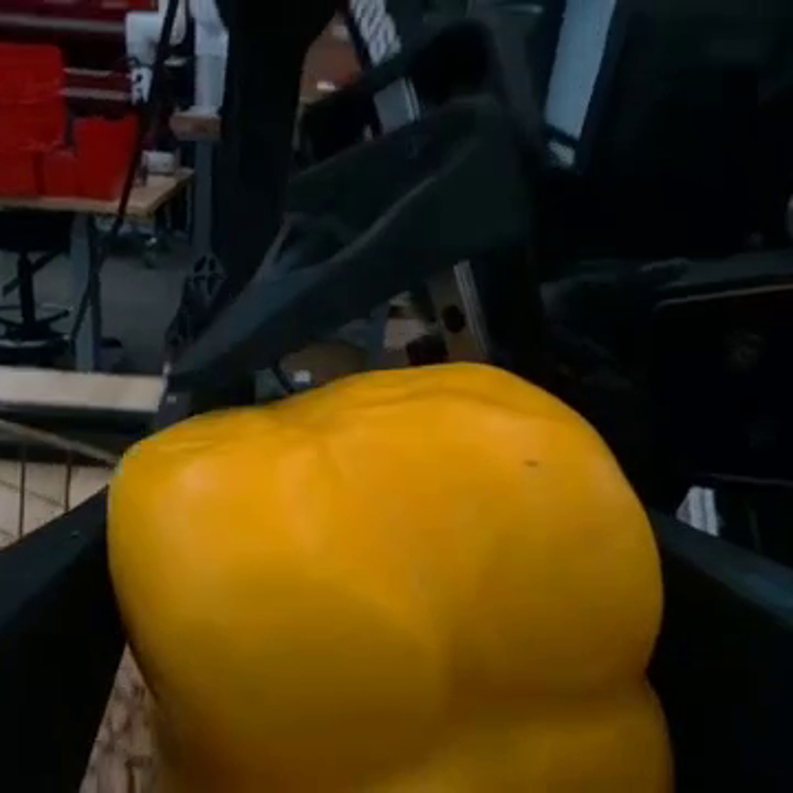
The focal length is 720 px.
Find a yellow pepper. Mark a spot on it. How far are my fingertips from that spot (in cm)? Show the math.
Where the fingertips would meet: pixel (369, 527), depth ~ 11.0 cm
Yellow pepper: pixel (384, 571), depth ~ 7.1 cm
Forward = object depth - fingertip depth = 7.1 - 11.0 = -3.9 cm
Right of the fingertips ~ -0.2 cm
Down from the fingertips ~ -0.2 cm
Straight-line distance = sqrt(forward**2 + right**2 + down**2) = sqrt((-3.9)**2 + (-0.2)**2 + (-0.2)**2) = 3.9 cm
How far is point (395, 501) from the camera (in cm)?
7.5
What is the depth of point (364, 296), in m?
0.134
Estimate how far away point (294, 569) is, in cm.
7.0
